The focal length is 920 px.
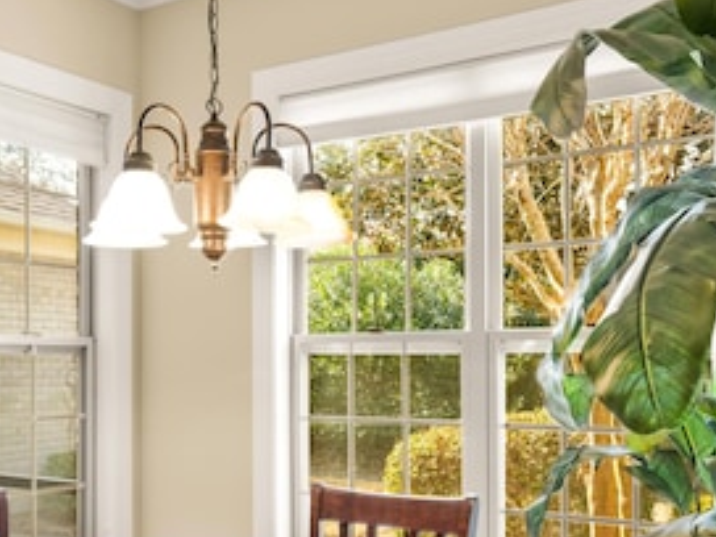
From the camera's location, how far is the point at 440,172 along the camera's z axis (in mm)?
3134

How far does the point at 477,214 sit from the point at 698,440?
1281 millimetres

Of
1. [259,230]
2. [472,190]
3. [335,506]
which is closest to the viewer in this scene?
[259,230]

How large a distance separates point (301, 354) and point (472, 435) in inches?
28.5

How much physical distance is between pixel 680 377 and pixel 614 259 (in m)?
0.47

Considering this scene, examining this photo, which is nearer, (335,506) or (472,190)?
(335,506)

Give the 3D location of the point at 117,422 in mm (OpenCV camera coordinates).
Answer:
(-934, 596, 3460)

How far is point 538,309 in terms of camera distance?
2.92 m

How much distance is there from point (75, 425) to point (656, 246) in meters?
2.53

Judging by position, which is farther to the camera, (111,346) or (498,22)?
(111,346)

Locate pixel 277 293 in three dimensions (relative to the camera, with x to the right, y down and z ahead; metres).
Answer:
(-0.29, 0.09, 3.31)

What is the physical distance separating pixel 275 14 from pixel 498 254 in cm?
119

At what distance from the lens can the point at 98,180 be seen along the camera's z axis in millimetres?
3544

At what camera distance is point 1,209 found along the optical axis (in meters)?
3.22

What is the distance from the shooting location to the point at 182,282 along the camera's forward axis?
3491 millimetres

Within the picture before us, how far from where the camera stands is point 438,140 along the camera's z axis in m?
3.14

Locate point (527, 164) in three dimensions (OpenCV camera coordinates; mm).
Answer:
(519, -314, 2992)

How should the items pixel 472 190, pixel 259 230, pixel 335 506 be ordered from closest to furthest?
pixel 259 230
pixel 335 506
pixel 472 190

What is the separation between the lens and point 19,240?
10.8 feet

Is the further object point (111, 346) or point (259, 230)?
point (111, 346)

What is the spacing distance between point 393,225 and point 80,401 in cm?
139

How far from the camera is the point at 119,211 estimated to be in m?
1.83

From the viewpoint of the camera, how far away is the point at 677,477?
194 centimetres
